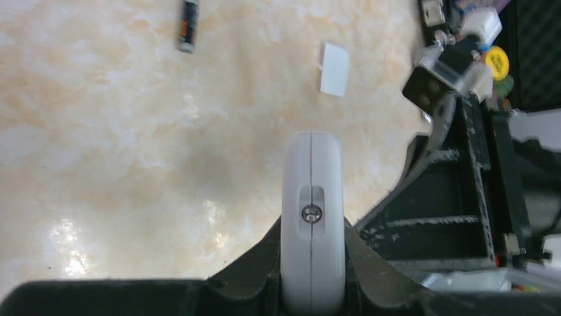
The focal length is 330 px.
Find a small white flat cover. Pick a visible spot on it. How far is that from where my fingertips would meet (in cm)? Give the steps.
Where the fingertips would meet: pixel (313, 224), depth ≈ 14.9 cm
Small white flat cover: pixel (335, 59), depth ≈ 33.7 cm
Forward = object depth - fingertip depth = 33.7 - 14.9 = 18.8 cm
Right of the fingertips ≈ 2.2 cm
Down from the fingertips ≈ -14.6 cm
Straight-line distance = √(forward² + right² + down²) = √(18.8² + 2.2² + (-14.6)²) = 23.9 cm
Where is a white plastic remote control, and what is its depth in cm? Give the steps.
Location: (311, 174)
Opposite edges: (281, 226), (342, 226)
Span in pixels = 342 - 281 = 61 px
Actual span ≈ 1.7 cm
Depth = focal length × actual span / span in pixels = 330 × 1.7 / 61 = 9.2 cm
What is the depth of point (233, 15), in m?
0.259
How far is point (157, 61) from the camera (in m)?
0.227
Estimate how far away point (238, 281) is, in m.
0.079
